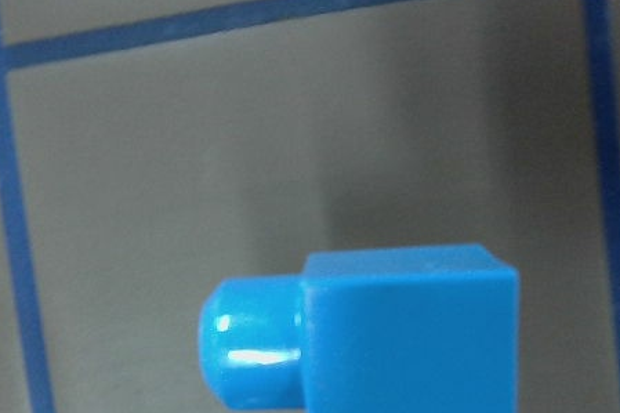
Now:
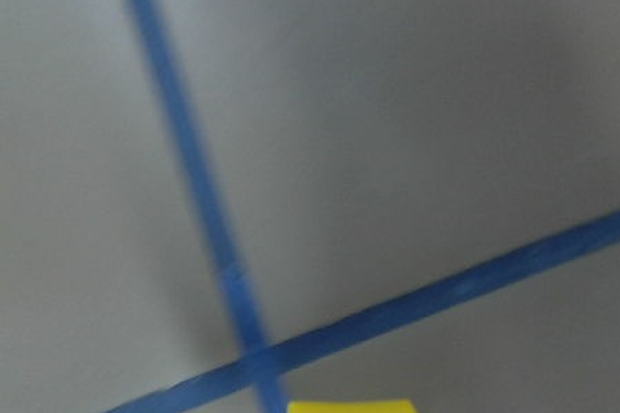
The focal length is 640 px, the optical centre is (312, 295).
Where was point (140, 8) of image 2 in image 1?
out of view
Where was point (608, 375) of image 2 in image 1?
[379, 62]
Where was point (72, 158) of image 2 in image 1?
out of view
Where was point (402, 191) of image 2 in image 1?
out of view
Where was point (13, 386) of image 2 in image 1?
out of view
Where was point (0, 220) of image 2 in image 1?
out of view
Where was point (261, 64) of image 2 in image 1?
out of view
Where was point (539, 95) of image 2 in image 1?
out of view
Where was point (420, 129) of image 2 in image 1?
out of view
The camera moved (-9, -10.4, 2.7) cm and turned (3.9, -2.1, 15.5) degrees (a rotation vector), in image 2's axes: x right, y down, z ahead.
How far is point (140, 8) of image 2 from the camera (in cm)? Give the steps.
Same point in image 1: out of view, so can't triangulate
Depth ≈ 22.5 cm
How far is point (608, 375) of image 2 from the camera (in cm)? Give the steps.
Same point in image 1: (379, 62)
Lens distortion: small
Corrected for the turn = (379, 62) rotated by (-3.9, 2.1, -15.5) degrees = (343, 97)
Shift in y = 97 - 375 = -278 px
Pixels from centre = 97 - 295 = -198 px
Depth = (focal length × move down - pixels from centre × move ahead) / shift = (640 × (-10.4) - (-198) × 2.7) / (-278) = (-6656 - (-534.6)) / (-278) = -6121.4 / (-278) = 22.0 cm
